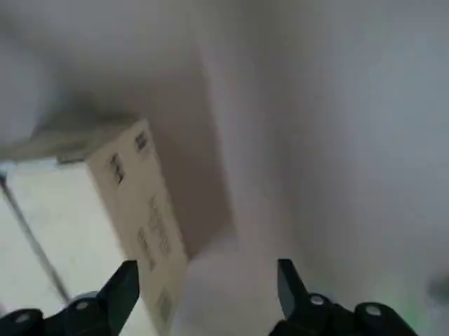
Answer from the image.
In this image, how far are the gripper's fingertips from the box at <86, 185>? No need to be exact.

~234 mm

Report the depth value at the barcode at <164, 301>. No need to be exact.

~462 mm

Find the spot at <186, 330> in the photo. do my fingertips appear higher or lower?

higher

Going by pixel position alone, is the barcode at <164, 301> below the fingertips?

yes

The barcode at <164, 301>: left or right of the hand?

left

